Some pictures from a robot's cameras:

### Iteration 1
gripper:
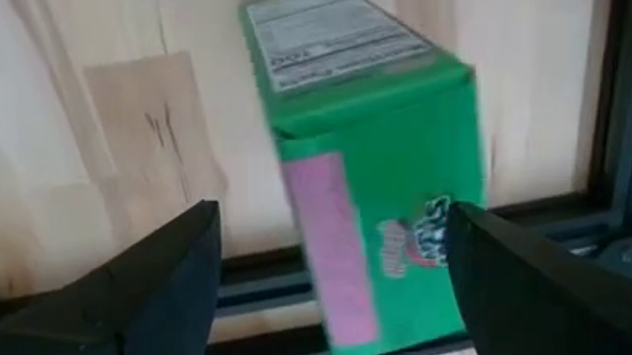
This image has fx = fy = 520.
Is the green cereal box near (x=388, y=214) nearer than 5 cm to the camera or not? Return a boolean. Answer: False
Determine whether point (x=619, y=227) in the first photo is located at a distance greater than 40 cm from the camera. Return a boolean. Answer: False

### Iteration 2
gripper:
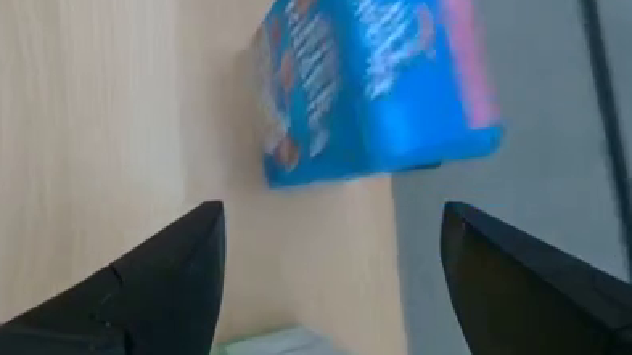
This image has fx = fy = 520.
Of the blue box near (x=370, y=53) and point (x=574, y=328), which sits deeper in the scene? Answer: The blue box near (x=370, y=53) is farther.

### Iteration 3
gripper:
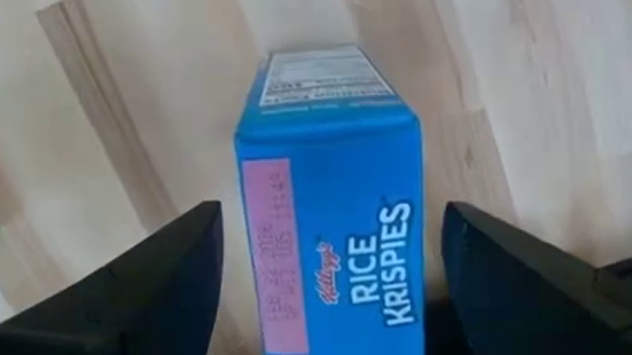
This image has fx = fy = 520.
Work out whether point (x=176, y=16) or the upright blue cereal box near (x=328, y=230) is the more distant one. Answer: Point (x=176, y=16) is further.

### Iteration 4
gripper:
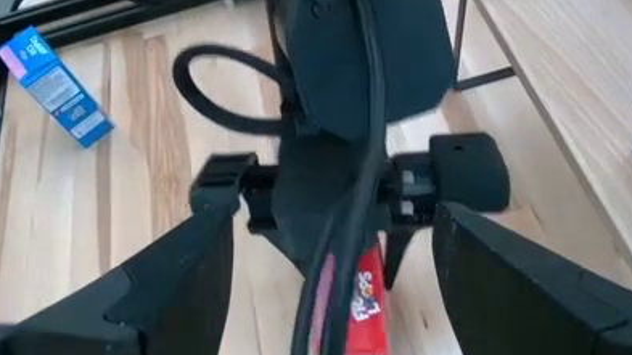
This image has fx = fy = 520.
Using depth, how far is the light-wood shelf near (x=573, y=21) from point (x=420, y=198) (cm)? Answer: approx 19.7 cm
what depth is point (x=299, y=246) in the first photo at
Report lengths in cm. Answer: It's about 27.0 cm away.
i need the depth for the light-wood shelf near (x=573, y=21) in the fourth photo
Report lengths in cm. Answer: It's about 37.9 cm away.
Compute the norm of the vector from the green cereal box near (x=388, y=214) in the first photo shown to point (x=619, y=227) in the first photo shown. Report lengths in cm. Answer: 20.3 cm
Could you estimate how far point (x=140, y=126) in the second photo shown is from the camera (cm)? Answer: Roughly 23.8 cm.
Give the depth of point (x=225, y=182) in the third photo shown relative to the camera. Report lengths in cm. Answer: It's 25.3 cm away.
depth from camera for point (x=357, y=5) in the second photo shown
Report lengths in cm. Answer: The depth is 14.6 cm.
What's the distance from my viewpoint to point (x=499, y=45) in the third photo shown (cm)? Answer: 23.3 cm from the camera.
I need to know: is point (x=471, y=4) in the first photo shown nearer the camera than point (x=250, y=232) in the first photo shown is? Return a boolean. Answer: True
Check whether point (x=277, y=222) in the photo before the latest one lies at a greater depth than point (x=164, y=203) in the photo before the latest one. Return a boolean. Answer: False
